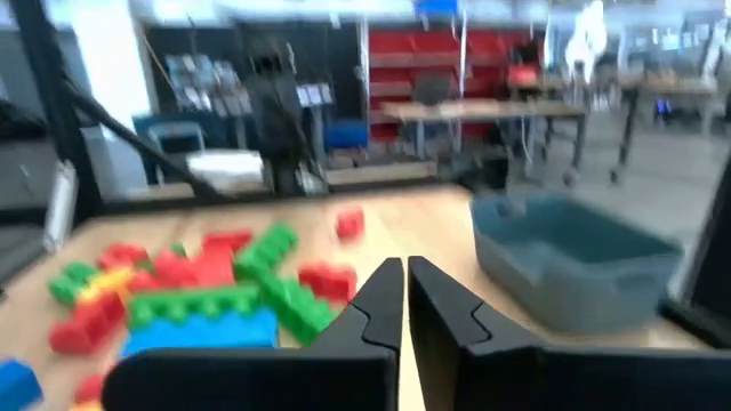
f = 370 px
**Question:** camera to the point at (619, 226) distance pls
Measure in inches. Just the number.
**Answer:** 16.5

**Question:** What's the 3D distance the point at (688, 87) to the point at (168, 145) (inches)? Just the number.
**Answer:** 188.6

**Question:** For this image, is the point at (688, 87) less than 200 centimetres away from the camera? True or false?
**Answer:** false

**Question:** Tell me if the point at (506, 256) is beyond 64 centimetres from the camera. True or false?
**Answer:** false

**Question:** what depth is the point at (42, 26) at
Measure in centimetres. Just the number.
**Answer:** 58.5

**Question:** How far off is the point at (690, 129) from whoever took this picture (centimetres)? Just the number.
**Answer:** 457.4

